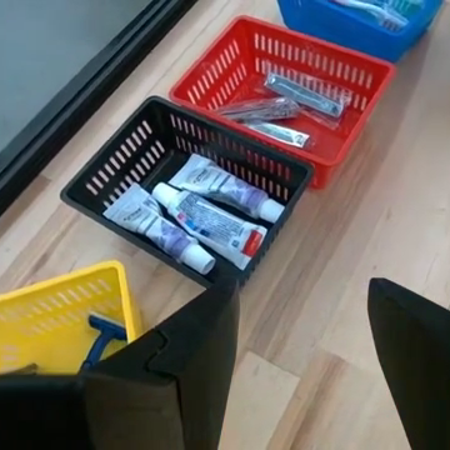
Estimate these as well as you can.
**Question:** Please say which is farther from the gripper's fingertips: the blue basket at [323, 19] or the white tube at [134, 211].
1: the blue basket 2: the white tube
**Answer:** 1

**Question:** I'm trying to figure out which is farther from the gripper's fingertips, the black basket at [164, 133] or the red basket at [256, 49]. Which is it?
1: the black basket 2: the red basket
**Answer:** 2

**Question:** Quick check: is the gripper on the right side of the yellow basket at [20, 329]?
1: Yes 2: No
**Answer:** 1

**Question:** Compared with the red basket at [256, 49], is the yellow basket at [20, 329] down or up in the picture?
1: down 2: up
**Answer:** 1

